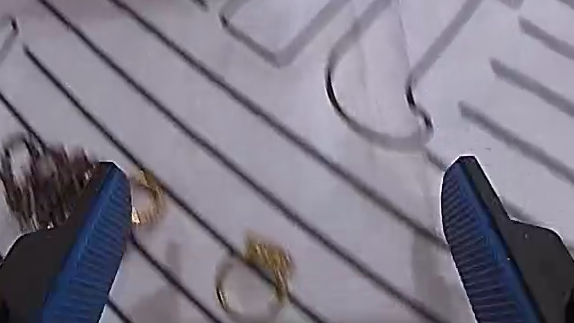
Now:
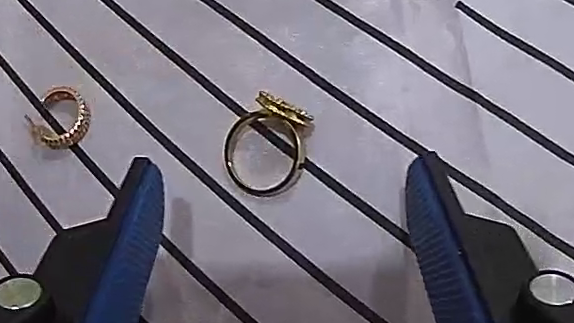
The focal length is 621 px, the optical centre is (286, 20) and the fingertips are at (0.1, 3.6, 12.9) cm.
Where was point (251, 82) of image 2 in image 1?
[237, 220]
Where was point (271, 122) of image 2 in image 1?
[257, 260]
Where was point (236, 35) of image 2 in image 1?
[225, 174]
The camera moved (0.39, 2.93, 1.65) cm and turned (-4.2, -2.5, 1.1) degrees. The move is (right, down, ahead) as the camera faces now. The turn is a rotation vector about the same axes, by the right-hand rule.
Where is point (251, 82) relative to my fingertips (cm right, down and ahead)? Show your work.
In image 1: (237, 220)
Lens distortion: too large to triangulate
Depth by eye ≈ 16.0 cm
Right of the camera = (x - centre x) × depth / focal length = (251 - 286) × 16.0 / 621 = -0.9 cm
Down from the camera = (y - centre y) × depth / focal length = (82 - 20) × 16.0 / 621 = 1.6 cm
From the fingertips = (right, down, depth) - fingertips = (-0.9, 1.6, 16.0) - (0.1, 3.6, 12.9) = (-1.0, -2.0, 3.1) cm
Is that point where the fingertips would close? no
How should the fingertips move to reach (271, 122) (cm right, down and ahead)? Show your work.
In image 1: (257, 260)
Lens distortion: too large to triangulate
Depth by eye ≈ 15.3 cm
Right of the camera = (x - centre x) × depth / focal length = (271 - 286) × 15.3 / 621 = -0.4 cm
Down from the camera = (y - centre y) × depth / focal length = (122 - 20) × 15.3 / 621 = 2.5 cm
From the fingertips = (right, down, depth) - fingertips = (-0.4, 2.5, 15.3) - (0.1, 3.6, 12.9) = (-0.5, -1.1, 2.4) cm
Is that point where the fingertips would close? no
